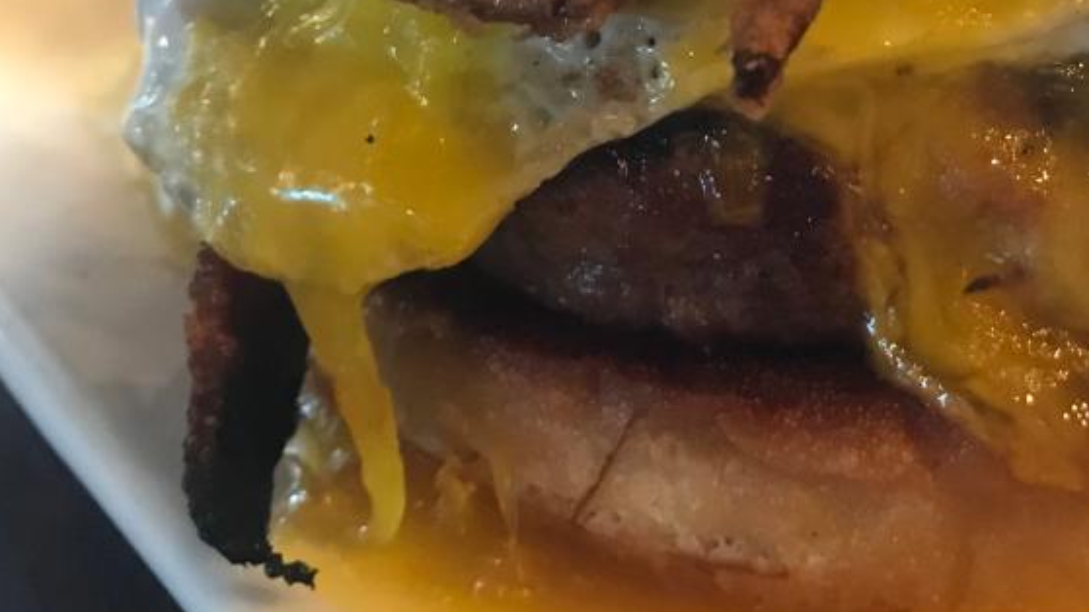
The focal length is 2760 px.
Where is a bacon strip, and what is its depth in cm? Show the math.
Location: (238, 412)
Edge pixels: (232, 266), (244, 566)
Size in pixels = √((244 - 232)² + (566 - 266)²) = 300 px
Actual size ≈ 2.1 cm
Distance from the camera = focal length · actual size / size in pixels = 2760 · 2.1 / 300 = 19.3 cm
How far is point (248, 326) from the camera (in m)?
0.196
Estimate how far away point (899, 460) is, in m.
0.192
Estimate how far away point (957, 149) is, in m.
0.186
